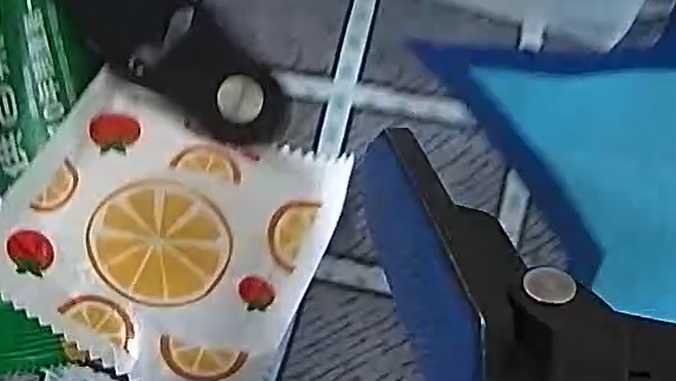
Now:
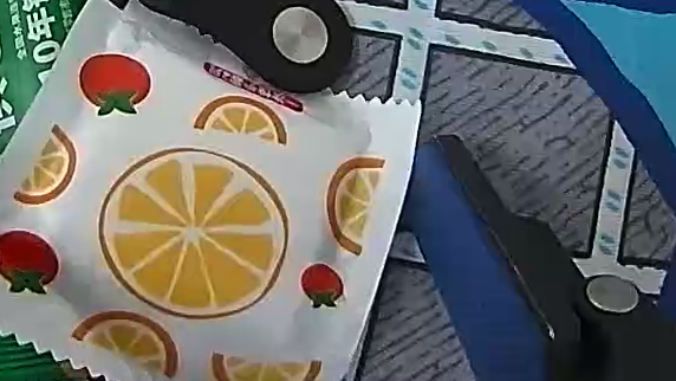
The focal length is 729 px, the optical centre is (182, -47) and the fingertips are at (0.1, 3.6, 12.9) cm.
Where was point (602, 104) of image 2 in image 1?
[498, 156]
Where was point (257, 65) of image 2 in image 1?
[210, 123]
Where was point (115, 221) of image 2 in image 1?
[99, 228]
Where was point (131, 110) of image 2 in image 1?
[123, 150]
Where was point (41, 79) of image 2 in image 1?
[51, 131]
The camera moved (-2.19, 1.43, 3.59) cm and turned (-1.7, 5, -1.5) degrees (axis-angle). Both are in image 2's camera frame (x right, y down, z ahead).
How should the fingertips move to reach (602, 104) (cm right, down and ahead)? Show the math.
In image 1: (498, 156)
Lens distortion: too large to triangulate
Depth ≈ 11.6 cm
Right of the camera ≈ 7.7 cm
Down from the camera ≈ 2.8 cm
From the fingertips = (right, down, depth) - fingertips = (7.7, 2.8, 11.6) - (0.1, 3.6, 12.9) = (7.6, -0.8, -1.3) cm
Would the fingertips close on that exact spot? no
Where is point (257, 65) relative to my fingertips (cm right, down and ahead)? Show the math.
In image 1: (210, 123)
Lens distortion: small
Without the rotation = (210, 123) rotated by (1.7, -5, 1.5) degrees = (142, 100)
Disparity in x = 142 - 257 = -115 px
Pixels from centre = 142 - 182 = -40 px
Depth = (focal length × move right - pixels from centre × move ahead) / disparity = (729 × (-2.19) - (-40) × 3.59) / (-115) = (-1596.51 - (-143.6)) / (-115) = -1452.91 / (-115) = 12.6 cm
Right of the camera = (x - centre x) × depth / focal length = (257 - 182) × 12.6 / 729 = 1.3 cm
Down from the camera = (y - centre y) × depth / focal length = (65 - (-47)) × 12.6 / 729 = 1.9 cm
From the fingertips = (right, down, depth) - fingertips = (1.3, 1.9, 12.6) - (0.1, 3.6, 12.9) = (1.2, -1.7, -0.3) cm
Would the fingertips close on that exact spot? maybe
